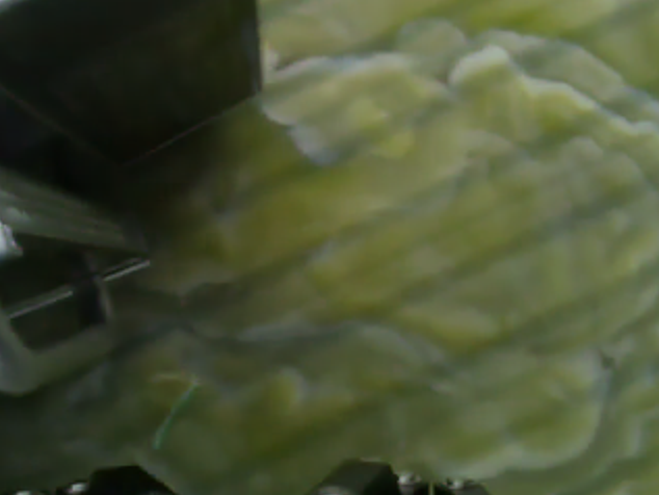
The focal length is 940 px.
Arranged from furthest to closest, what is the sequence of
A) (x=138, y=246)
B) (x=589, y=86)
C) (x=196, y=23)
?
(x=589, y=86), (x=138, y=246), (x=196, y=23)

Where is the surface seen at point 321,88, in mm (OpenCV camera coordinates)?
(-4, -79, 465)

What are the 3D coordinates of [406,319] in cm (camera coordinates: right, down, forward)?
(3.7, 3.5, 46.3)

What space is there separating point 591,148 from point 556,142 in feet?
0.057

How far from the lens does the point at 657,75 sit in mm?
474

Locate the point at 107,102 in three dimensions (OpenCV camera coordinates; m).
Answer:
(-0.075, -0.049, 0.313)

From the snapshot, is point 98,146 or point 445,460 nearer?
point 98,146

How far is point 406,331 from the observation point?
0.463m

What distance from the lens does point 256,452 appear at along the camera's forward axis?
1.499 ft

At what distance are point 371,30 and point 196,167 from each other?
0.363 ft

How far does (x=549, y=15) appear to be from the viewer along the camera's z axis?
472 millimetres

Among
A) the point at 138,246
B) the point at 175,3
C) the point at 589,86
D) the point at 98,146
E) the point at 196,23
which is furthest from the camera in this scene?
the point at 589,86

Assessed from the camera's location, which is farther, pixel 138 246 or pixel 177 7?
pixel 138 246

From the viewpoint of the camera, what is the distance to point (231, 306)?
0.458m

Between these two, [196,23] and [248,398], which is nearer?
[196,23]

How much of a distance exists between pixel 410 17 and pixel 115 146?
170mm

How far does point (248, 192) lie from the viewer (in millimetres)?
461

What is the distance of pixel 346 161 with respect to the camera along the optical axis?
46.4 cm

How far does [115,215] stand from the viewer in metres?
0.452

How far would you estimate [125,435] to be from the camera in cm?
45.4

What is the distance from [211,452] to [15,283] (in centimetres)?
12.6

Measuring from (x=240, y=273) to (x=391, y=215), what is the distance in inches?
3.15
